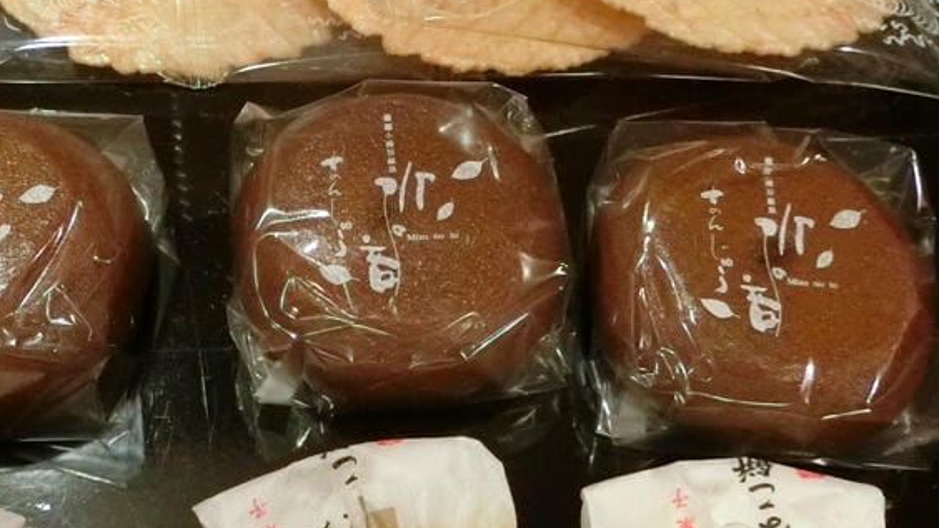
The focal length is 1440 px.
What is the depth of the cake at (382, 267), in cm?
26.8
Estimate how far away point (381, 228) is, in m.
0.253
